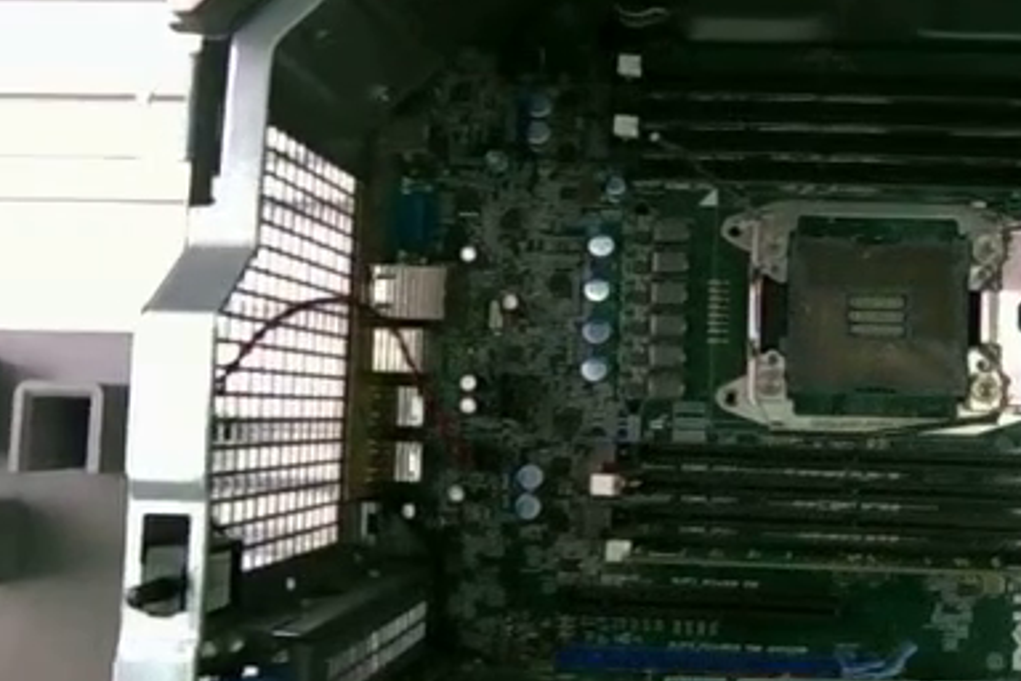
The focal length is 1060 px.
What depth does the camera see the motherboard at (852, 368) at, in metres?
0.344 m from the camera.
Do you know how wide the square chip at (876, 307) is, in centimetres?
roughly 5.8 cm
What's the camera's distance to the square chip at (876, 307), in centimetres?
The depth is 34.5 cm.
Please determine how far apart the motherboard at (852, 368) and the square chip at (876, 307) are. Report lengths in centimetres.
It comes to 2.2 cm.
